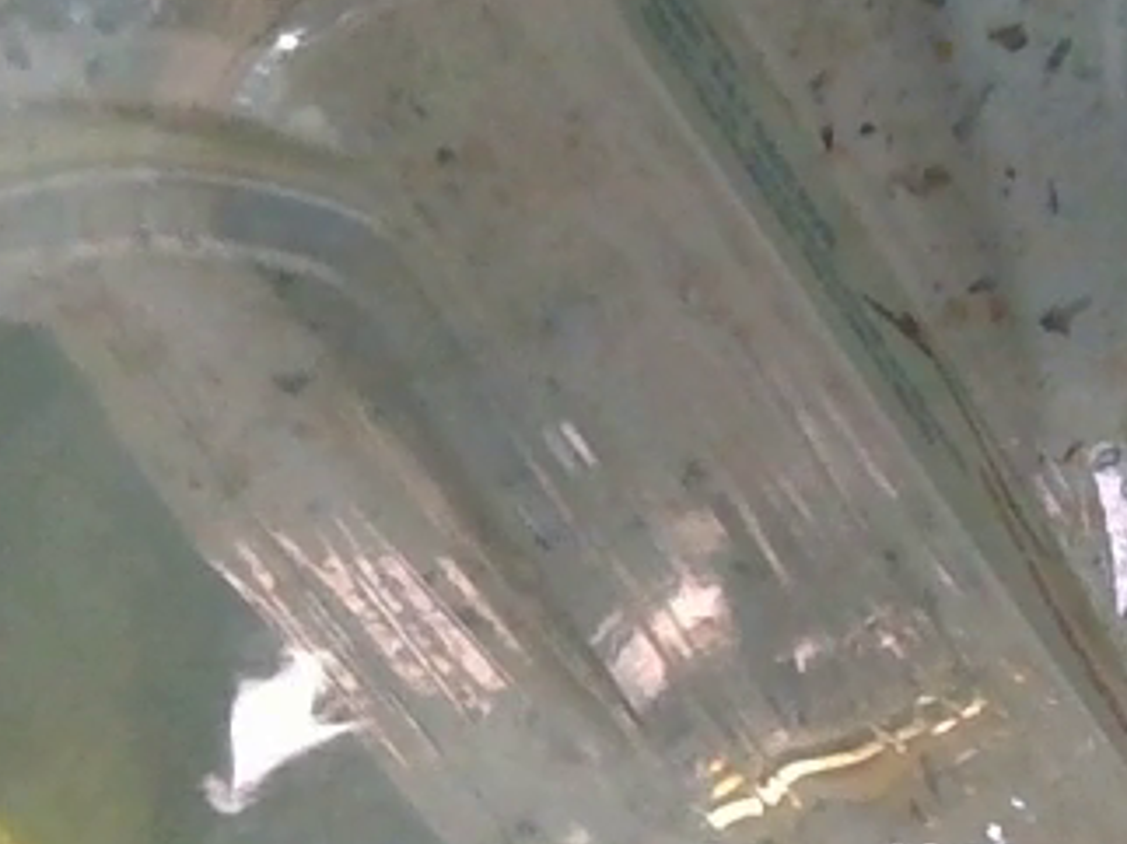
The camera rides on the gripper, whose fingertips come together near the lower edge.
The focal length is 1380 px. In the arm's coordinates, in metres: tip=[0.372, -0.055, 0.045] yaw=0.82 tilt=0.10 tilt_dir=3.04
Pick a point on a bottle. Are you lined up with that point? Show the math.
Bottle: pixel (267, 390)
Going straight down, the gripper lands at: (746, 551)
Error right in the picture ≈ -0.043 m
Error up in the picture ≈ 0.016 m
Picture right, in the arm's axes = (cos(yaw), sin(yaw)) = (cos(0.82), sin(0.82)) = (0.682, 0.731)
Picture up, in the arm's axes = (-sin(yaw), cos(yaw)) = (-0.731, 0.682)
Move = error right × picture right + error up × picture up = -0.043 × (0.682, 0.731) + 0.016 × (-0.731, 0.682) = (-0.041, -0.021) m
New position = tip + move = (0.372, -0.055) + (-0.041, -0.021) = (0.331, -0.076) m
Distance to move = √((-0.041)² + (-0.021)²) = 0.046 m
Lined up (within 0.02 m)? 0.046 ≥ 0.02, so no
